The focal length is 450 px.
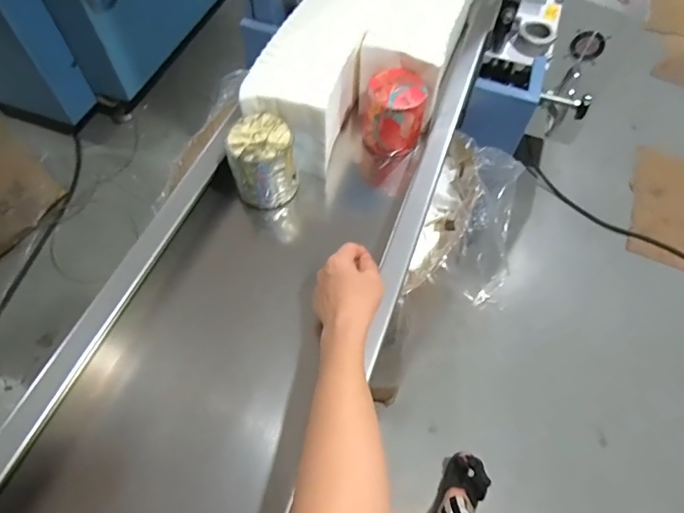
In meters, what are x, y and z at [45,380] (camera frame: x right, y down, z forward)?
(-0.286, 0.120, 0.434)

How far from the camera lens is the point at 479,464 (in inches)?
47.03

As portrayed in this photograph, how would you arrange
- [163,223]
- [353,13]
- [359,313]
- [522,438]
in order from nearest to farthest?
[359,313], [163,223], [353,13], [522,438]

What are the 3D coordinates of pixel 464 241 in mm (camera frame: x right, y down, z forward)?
(226, -28, 829)

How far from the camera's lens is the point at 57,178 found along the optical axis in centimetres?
170.1

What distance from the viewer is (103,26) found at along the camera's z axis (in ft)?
4.952

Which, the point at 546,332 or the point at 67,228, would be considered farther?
the point at 67,228

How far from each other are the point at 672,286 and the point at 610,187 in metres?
0.425

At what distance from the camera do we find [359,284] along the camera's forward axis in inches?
18.12

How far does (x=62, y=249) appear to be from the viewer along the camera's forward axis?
5.167 ft

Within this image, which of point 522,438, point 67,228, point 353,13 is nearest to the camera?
point 353,13

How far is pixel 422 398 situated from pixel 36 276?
133.6 centimetres

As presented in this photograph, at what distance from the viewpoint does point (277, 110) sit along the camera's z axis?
1.870 ft

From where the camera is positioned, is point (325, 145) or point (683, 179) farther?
point (683, 179)

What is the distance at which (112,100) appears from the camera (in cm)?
176.9

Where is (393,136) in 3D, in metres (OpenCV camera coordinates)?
(0.073, -0.169, 0.634)

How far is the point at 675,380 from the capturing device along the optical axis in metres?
1.346

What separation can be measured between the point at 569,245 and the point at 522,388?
555 millimetres

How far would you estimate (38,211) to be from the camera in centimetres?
149.8

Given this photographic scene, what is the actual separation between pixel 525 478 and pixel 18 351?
1.602m

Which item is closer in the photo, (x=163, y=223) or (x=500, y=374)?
(x=163, y=223)

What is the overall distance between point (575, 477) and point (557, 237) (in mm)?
774

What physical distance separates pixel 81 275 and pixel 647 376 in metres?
1.893
